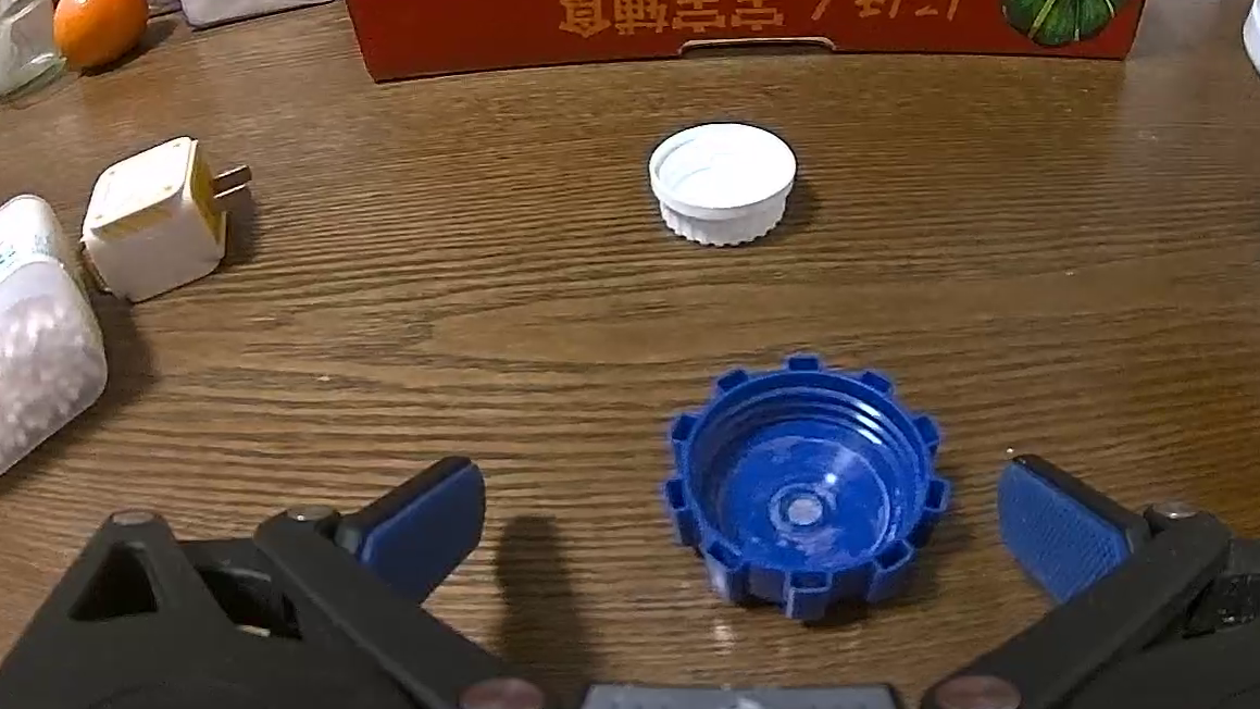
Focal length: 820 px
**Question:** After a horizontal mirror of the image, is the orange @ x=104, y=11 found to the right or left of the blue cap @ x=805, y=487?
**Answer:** Right

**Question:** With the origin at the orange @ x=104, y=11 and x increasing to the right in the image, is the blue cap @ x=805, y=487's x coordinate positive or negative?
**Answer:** Positive

